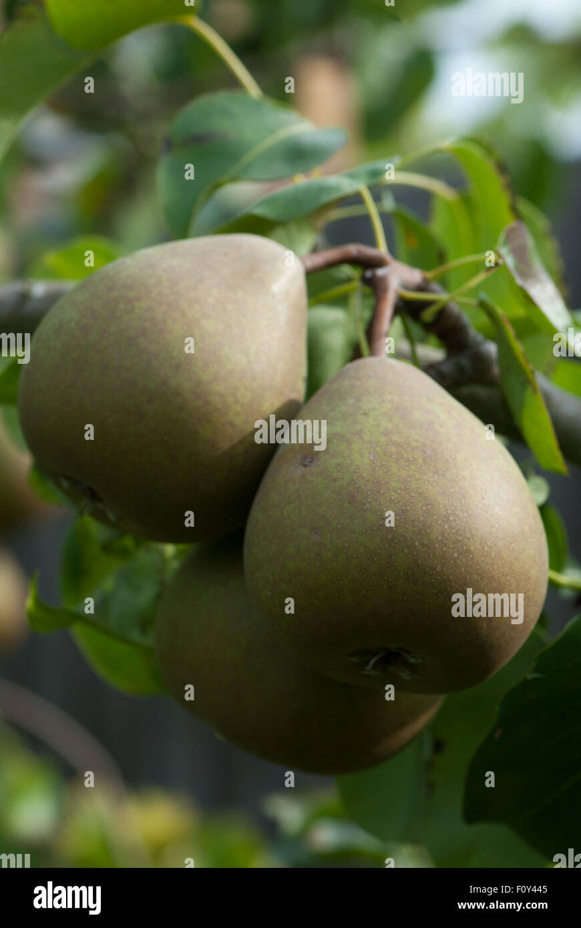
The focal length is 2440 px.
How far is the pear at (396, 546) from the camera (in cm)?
57.4
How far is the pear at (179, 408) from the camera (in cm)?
59.7
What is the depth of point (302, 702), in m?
0.617
